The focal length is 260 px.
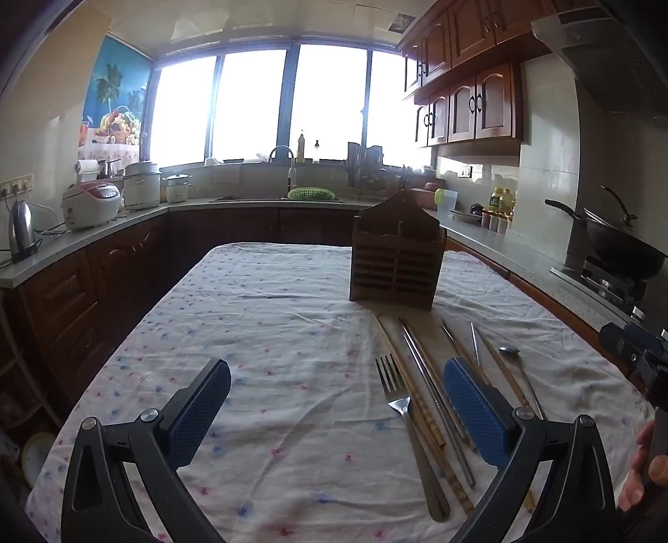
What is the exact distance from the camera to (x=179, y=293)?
0.442m

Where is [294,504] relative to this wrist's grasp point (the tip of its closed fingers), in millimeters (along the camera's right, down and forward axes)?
(-31, 131, 14)

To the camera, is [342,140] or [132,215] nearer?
[132,215]

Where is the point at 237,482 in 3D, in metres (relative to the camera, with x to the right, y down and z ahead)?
(-0.080, 0.159, 0.155)

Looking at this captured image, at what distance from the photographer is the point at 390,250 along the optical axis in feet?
1.413

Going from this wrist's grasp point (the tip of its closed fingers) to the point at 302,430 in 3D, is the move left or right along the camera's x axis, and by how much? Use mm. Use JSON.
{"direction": "left", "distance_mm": 32}

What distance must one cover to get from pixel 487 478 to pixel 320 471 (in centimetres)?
15.1

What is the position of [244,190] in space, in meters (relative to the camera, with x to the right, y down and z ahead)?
(-0.756, -0.800, 1.954)

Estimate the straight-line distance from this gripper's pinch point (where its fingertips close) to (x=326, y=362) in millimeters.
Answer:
191

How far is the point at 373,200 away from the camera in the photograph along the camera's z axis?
183.2cm

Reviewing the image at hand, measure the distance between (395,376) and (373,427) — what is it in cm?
8.3

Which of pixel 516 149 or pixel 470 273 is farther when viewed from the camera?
pixel 516 149

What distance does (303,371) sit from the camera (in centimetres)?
29.5

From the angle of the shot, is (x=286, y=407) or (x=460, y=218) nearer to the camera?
(x=286, y=407)

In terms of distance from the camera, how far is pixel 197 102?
1.688 metres

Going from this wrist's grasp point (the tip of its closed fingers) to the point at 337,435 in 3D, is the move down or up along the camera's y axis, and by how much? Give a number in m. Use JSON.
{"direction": "down", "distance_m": 0.105}

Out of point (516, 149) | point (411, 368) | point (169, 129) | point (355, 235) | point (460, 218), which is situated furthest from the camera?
point (169, 129)

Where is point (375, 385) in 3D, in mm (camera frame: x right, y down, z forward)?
(45, 112, 280)

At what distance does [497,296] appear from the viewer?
0.534 m

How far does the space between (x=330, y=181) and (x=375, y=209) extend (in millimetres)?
1673

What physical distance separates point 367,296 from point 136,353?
396mm

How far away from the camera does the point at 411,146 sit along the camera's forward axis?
6.736 feet

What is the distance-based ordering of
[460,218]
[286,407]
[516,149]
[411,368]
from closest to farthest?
[286,407] → [411,368] → [516,149] → [460,218]

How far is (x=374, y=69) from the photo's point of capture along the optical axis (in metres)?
1.751

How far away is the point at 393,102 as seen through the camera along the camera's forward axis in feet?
6.252

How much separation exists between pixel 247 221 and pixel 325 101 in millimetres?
1336

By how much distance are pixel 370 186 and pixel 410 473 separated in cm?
203.1
